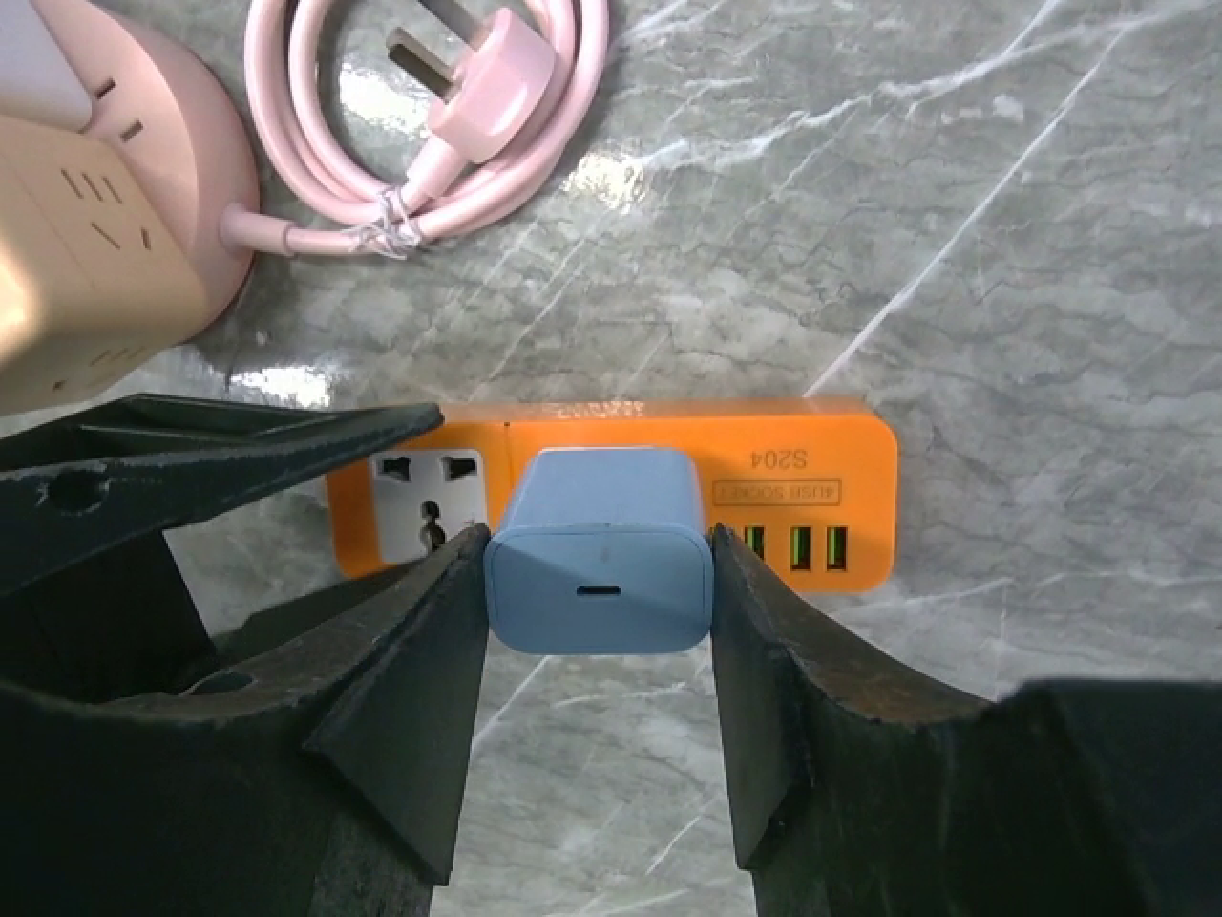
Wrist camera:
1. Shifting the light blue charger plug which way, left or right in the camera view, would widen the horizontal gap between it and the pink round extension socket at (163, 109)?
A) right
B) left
A)
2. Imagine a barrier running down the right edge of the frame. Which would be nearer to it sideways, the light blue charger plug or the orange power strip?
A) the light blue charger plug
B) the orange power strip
B)
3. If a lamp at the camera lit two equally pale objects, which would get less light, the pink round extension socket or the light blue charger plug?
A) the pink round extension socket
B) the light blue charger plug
A)
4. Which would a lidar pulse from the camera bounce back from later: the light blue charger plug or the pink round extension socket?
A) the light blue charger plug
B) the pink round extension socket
B)
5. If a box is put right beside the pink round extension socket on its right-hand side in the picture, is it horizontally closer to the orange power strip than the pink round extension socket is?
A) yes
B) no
A)
